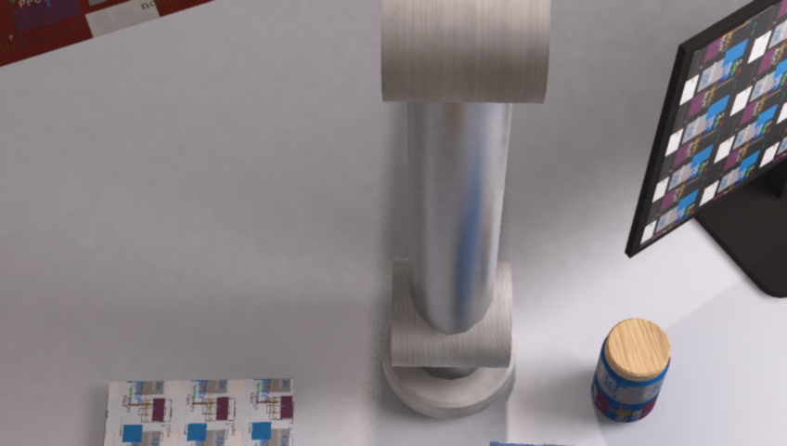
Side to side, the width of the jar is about 6 cm.
